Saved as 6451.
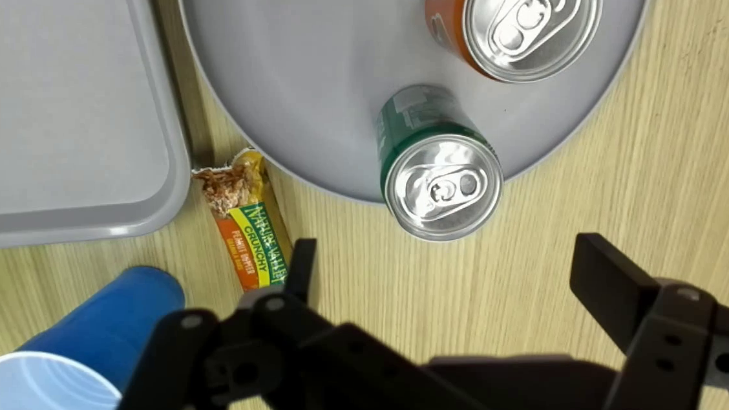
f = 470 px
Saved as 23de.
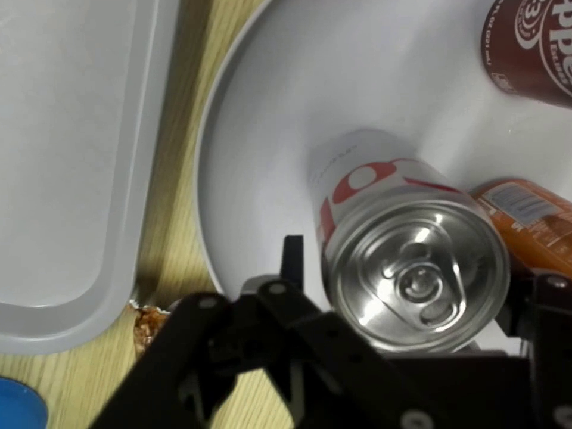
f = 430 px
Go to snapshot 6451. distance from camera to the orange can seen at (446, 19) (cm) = 21.0
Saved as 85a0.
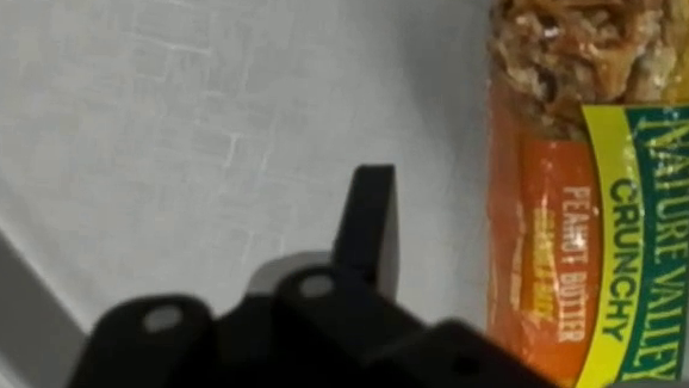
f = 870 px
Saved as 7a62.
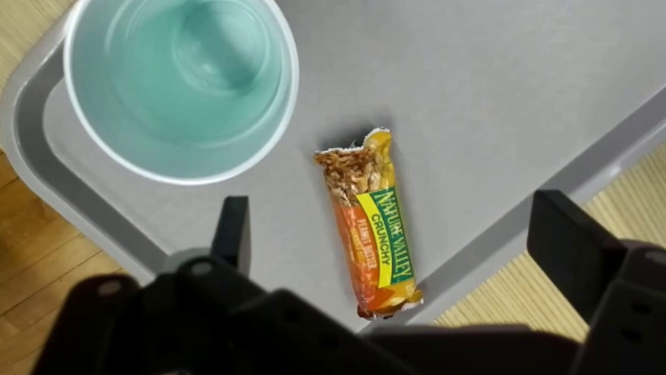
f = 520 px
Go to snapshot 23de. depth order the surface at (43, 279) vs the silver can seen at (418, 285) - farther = surface at (43, 279)
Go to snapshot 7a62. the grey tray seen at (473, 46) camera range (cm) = 32.2
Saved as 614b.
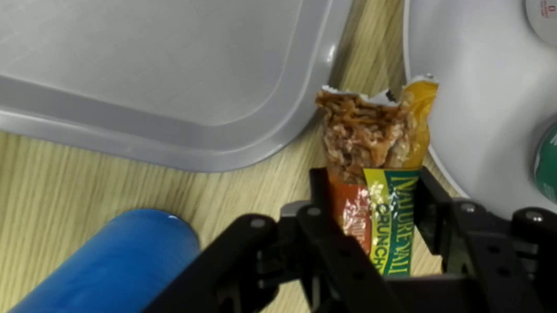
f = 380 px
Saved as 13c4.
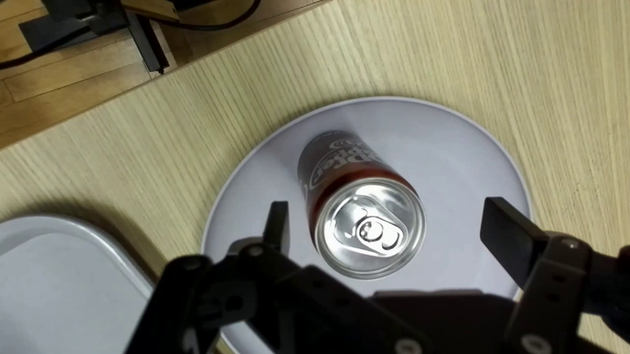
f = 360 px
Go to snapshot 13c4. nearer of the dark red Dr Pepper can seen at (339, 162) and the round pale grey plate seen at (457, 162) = dark red Dr Pepper can
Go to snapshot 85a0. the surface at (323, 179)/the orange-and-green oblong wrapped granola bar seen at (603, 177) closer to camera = orange-and-green oblong wrapped granola bar seen at (603, 177)
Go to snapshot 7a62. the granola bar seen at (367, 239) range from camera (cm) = 33.2
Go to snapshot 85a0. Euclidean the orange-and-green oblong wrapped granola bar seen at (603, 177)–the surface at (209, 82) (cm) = 8.5
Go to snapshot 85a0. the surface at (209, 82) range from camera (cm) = 19.0
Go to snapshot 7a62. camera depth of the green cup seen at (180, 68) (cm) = 31.0
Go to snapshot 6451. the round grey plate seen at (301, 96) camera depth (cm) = 30.4
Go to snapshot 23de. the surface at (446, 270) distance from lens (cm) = 13.9
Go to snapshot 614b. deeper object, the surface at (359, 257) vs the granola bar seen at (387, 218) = granola bar seen at (387, 218)
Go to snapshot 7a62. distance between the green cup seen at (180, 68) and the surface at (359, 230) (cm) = 14.9
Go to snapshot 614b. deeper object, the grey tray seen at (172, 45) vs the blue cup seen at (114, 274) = grey tray
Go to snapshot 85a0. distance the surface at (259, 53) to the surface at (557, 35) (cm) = 6.5
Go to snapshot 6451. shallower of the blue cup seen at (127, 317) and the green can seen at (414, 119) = green can
